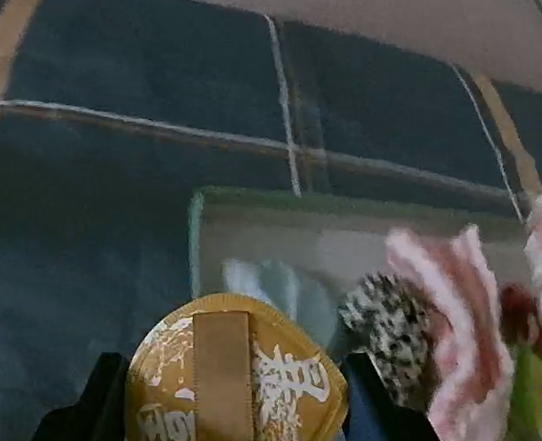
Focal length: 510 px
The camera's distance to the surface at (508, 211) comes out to 15 inches.
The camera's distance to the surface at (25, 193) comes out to 10 inches.
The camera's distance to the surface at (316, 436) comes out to 4 inches.
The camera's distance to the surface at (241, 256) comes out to 11 inches.
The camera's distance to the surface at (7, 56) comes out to 12 inches.
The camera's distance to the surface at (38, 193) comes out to 10 inches.
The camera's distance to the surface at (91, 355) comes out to 9 inches.
